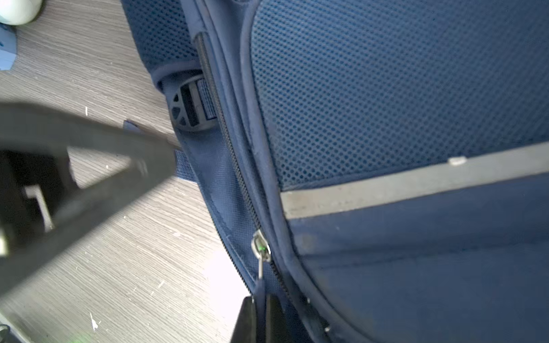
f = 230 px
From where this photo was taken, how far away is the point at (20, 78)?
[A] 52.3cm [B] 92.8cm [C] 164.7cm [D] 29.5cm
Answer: [D]
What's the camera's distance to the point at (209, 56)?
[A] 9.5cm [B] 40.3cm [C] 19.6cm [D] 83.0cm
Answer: [A]
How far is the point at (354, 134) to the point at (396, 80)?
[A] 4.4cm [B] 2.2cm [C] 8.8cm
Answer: [B]
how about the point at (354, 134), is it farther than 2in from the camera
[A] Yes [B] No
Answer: [A]
